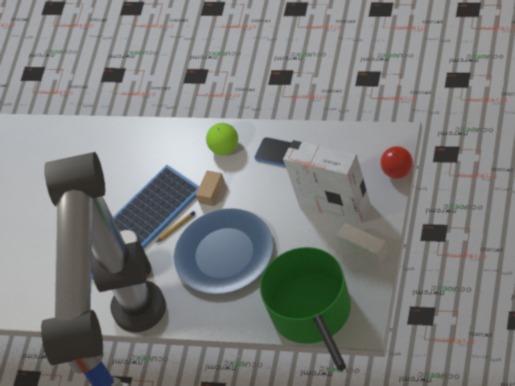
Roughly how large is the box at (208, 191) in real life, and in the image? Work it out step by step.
Real span ≈ 8.7 cm
Endpoints: (203, 204), (217, 172)
Span in pixels = √((217 - 203)² + (204 - 172)²) = 35 px
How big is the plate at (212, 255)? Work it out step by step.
Real span ≈ 24.9 cm
Endpoints: (177, 273), (268, 228)
Span in pixels = √((268 - 177)² + (273 - 228)²) = 102 px
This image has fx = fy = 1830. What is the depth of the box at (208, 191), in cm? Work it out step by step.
Depth = focal length × real span / span in pixels = 1830 × 8.7 / 35 = 454.9 cm
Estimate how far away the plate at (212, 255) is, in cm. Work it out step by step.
Depth = focal length × real span / span in pixels = 1830 × 24.9 / 102 = 446.7 cm
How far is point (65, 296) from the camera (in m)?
3.918
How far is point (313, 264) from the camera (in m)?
4.355
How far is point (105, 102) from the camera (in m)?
5.737
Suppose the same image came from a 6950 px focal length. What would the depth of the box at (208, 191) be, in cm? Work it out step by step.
Depth = focal length × real span / span in pixels = 6950 × 8.7 / 35 = 1727.6 cm
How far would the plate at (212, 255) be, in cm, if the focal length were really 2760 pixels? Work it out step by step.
Depth = focal length × real span / span in pixels = 2760 × 24.9 / 102 = 673.8 cm
